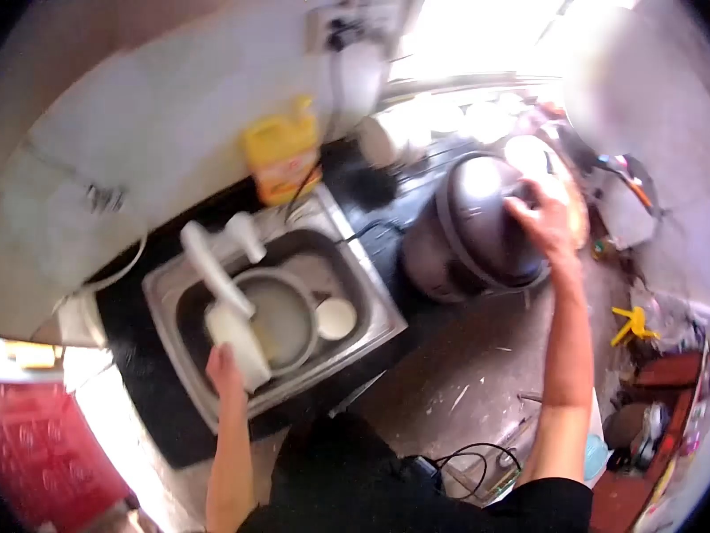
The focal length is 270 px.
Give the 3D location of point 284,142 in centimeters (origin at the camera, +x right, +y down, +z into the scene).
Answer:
(-13.8, -24.3, 48.3)

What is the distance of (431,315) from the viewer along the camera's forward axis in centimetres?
129.3

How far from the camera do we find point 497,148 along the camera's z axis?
69.8cm

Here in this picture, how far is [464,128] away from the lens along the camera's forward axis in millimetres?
661

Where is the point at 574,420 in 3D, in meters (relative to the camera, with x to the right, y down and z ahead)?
(0.267, 0.189, 0.208)

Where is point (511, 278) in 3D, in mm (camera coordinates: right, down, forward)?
(252, 20, 388)

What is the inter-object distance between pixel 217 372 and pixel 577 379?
0.566 m

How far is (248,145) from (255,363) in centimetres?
43.7

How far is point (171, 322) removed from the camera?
52.9cm

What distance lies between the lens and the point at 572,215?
68.5cm

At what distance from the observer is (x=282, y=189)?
22.49 inches

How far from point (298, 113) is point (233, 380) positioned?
0.496 m

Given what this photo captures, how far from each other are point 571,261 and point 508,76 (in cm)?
83.2

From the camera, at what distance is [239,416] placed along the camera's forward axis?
376 mm

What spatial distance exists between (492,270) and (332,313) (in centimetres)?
43.9

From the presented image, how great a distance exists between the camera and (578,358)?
0.823 ft

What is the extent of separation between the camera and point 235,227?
0.504 meters
